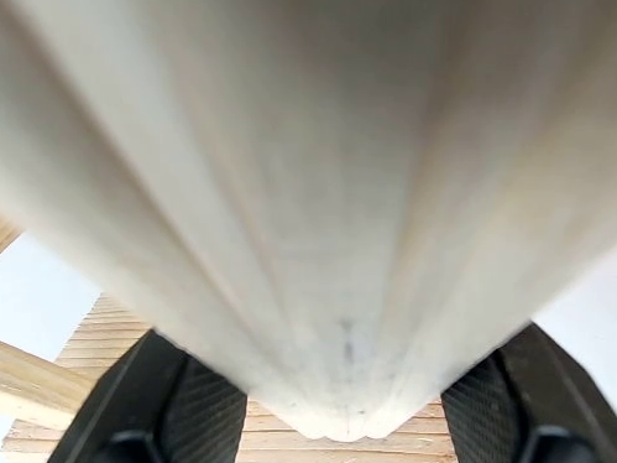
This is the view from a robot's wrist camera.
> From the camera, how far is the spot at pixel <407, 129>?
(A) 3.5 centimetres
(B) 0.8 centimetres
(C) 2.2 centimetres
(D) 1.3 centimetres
(A)
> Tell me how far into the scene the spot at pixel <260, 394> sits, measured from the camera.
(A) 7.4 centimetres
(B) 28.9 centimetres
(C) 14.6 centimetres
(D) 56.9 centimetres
(A)
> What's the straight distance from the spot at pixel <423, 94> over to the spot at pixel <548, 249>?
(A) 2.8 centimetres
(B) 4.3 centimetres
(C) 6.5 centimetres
(A)
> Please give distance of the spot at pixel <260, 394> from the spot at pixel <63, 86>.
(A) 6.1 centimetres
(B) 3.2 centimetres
(A)
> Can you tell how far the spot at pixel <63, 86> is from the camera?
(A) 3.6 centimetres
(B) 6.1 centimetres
(A)
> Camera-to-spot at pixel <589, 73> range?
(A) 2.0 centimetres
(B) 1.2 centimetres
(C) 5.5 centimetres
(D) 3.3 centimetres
(D)
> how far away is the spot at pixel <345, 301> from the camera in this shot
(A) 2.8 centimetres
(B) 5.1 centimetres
(B)
